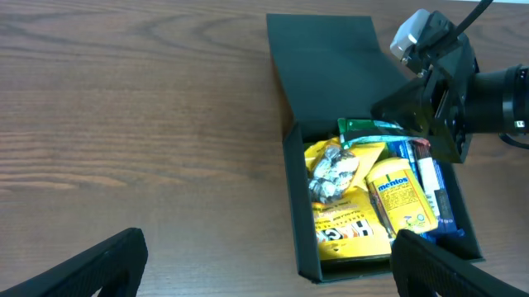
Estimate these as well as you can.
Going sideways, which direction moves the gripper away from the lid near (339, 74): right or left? Left.
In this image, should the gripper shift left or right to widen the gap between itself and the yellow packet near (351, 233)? Left.
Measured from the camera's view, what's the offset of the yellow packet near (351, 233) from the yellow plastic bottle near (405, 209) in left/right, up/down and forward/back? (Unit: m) Left: 0.062 m, down: 0.028 m, back: 0.001 m.
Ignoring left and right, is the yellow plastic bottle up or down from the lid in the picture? Down.
